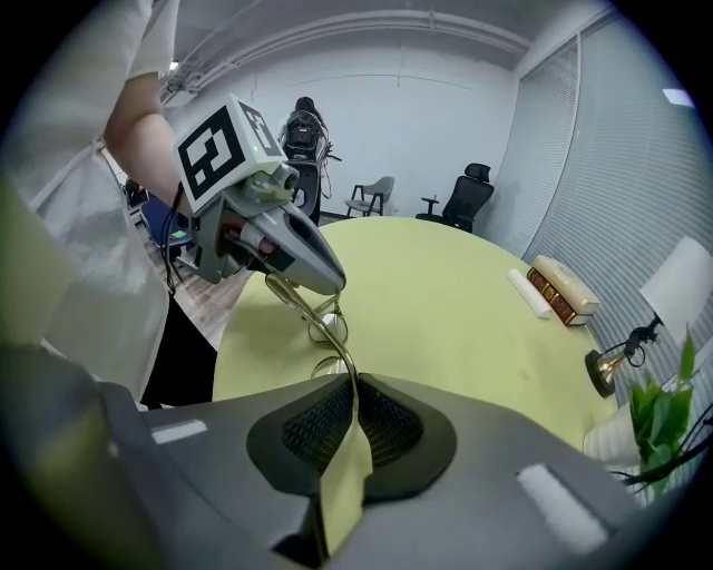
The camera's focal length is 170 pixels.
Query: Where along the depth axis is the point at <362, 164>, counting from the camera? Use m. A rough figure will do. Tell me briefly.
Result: Somewhere near 2.06 m.
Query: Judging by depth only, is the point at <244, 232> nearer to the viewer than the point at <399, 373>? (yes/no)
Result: yes
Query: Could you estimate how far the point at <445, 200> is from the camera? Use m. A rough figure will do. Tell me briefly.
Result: 1.94 m from the camera.
